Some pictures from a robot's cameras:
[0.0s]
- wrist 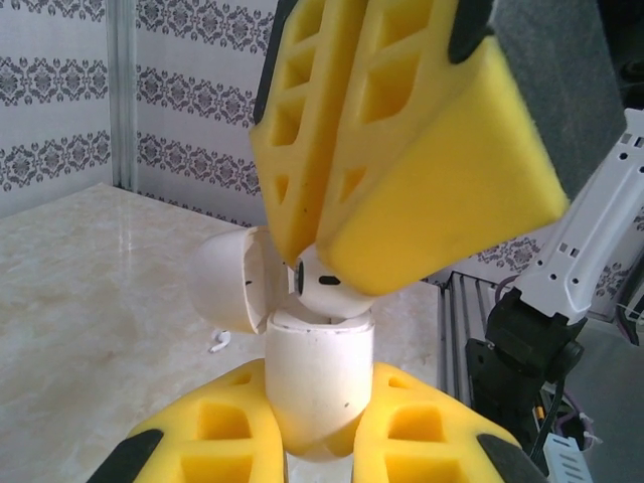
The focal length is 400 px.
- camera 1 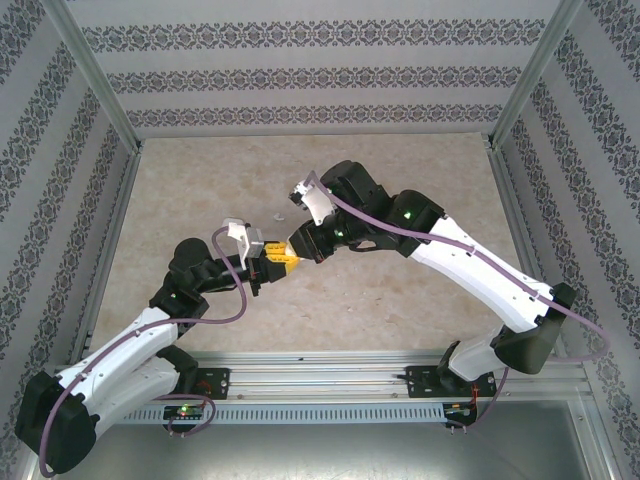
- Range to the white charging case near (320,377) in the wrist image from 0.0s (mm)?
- 66 mm
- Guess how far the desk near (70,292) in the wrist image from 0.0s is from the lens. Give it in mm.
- 507 mm
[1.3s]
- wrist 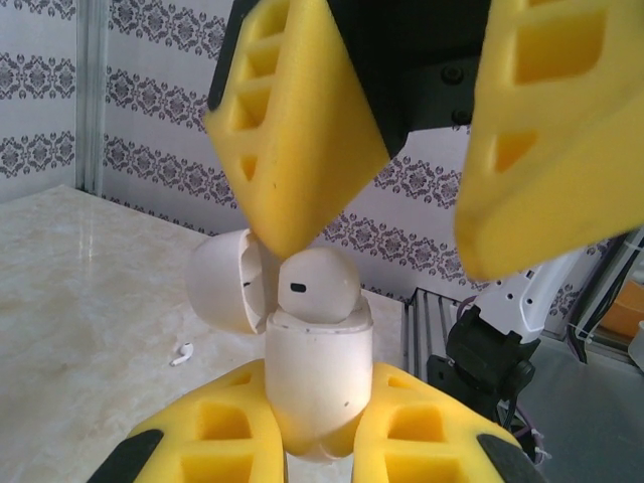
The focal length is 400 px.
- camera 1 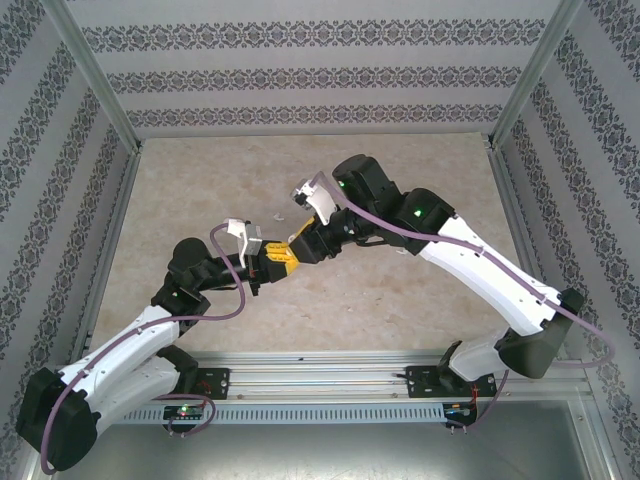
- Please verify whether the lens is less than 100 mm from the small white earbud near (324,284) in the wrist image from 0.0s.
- yes
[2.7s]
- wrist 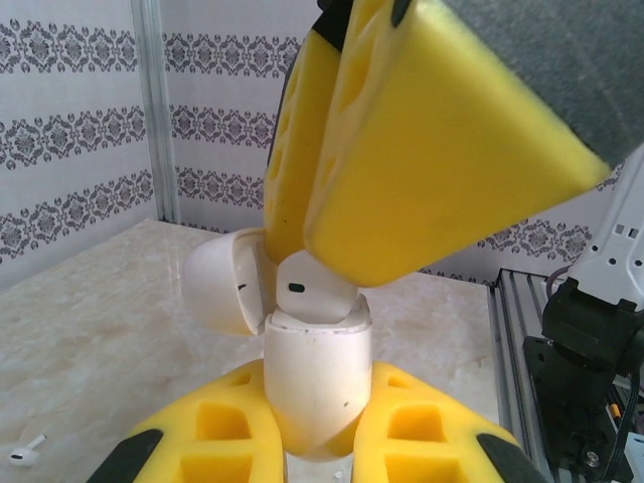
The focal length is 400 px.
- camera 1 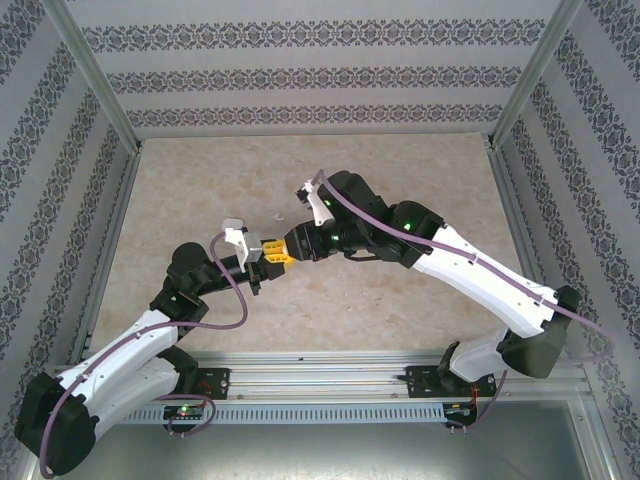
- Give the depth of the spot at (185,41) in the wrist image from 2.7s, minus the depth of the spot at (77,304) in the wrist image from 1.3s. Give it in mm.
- 266 mm
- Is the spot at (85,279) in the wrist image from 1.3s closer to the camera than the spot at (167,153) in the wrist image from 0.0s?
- yes
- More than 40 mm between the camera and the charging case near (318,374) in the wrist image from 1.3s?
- yes
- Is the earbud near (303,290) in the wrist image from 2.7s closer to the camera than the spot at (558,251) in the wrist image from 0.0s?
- yes
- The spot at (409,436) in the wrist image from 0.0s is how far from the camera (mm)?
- 72 mm
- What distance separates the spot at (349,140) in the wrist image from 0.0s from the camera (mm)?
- 66 mm
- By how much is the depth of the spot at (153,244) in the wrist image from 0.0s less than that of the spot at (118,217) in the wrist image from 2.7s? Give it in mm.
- 157 mm
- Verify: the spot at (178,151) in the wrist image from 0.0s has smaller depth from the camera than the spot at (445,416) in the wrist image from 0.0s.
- no
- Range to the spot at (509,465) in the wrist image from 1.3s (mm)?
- 57 mm
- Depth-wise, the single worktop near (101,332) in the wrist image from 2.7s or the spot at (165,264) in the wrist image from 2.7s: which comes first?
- the single worktop near (101,332) in the wrist image from 2.7s
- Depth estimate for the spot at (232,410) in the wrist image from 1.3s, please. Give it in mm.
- 70 mm
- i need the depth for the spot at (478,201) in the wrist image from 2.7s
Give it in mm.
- 55 mm
